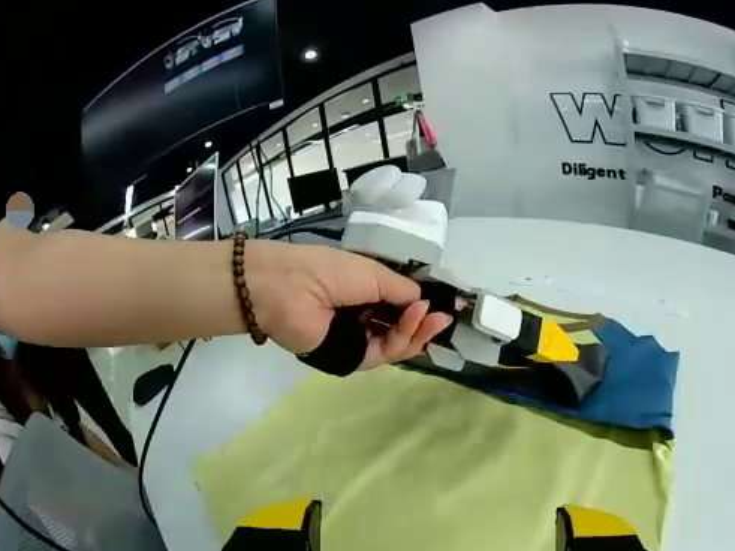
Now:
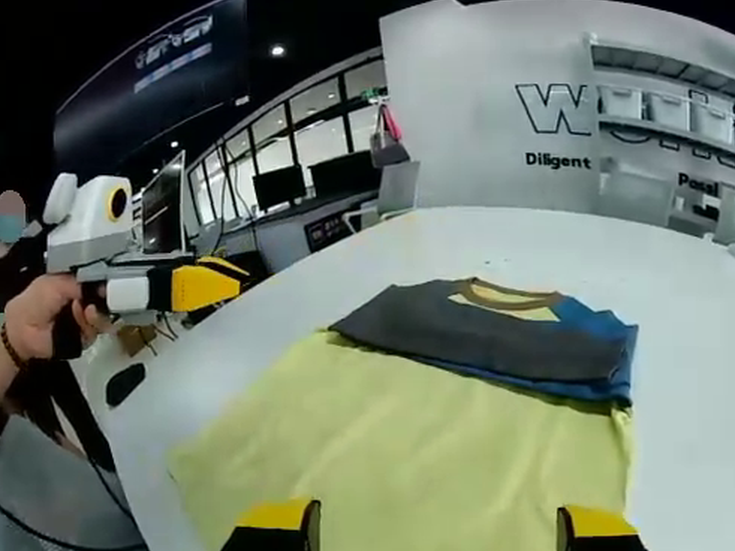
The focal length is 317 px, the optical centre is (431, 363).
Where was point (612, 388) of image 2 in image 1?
[654, 418]
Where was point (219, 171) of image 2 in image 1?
[253, 172]
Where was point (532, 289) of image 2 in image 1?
[574, 310]
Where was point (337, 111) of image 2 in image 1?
[372, 116]
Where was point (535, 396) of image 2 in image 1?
[576, 426]
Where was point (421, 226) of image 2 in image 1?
[458, 236]
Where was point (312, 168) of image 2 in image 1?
[347, 172]
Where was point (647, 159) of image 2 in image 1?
[681, 171]
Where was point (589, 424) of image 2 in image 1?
[630, 459]
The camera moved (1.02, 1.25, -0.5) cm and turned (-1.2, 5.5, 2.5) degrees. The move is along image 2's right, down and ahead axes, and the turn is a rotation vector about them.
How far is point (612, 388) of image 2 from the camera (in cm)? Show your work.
In image 1: (654, 418)
Lens distortion: too large to triangulate
Depth by eye ≈ 21.9 cm
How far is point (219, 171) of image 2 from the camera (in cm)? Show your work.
In image 1: (253, 172)
Lens distortion: too large to triangulate
Depth by eye ≈ 390.2 cm
